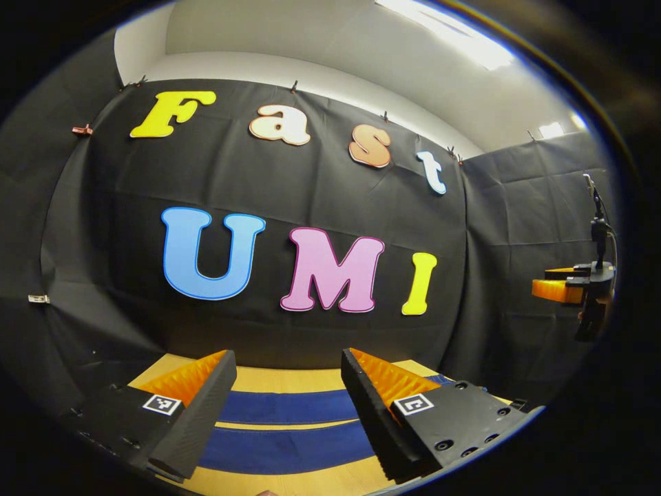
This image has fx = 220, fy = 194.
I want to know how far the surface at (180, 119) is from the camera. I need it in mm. 522mm
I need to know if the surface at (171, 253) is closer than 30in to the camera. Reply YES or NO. YES
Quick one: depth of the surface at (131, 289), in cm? 45.8cm
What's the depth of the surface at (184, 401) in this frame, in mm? 61mm
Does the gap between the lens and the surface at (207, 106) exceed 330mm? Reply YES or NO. YES
